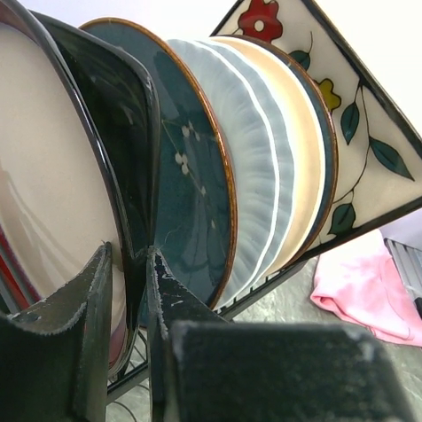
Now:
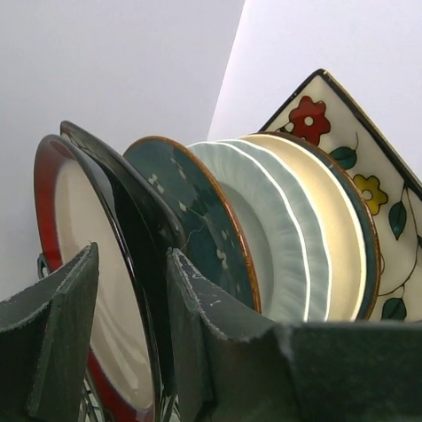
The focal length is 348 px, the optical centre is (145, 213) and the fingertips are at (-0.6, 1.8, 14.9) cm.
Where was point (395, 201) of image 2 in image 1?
[349, 103]
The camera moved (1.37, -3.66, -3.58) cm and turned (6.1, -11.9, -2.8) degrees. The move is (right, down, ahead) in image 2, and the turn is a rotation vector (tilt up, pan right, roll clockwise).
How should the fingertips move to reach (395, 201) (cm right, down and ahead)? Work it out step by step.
Same point in image 1: (349, 103)
Lens distortion: small
Corrected for the turn = (349, 103) rotated by (-6.1, 11.9, 2.8) degrees = (458, 141)
Parallax in x = 458 − 395 = 63 px
Pixels from centre = 458 − 145 = 313 px
Depth = (focal length × move right − pixels from centre × move ahead) / parallax = (348 × 1.37 − 313 × (-3.58)) / 63 = (476.76 − (-1120.54)) / 63 = 1597.3 / 63 = 25.4 cm
Right of the camera ≈ 18.5 cm
Down from the camera ≈ -0.9 cm
Offset = (right, down, depth) − fingertips = (18.5, -0.9, 25.4) − (-0.6, 1.8, 14.9) = (19.1, -2.7, 10.5) cm
Would closing now pinch that exact spot? no
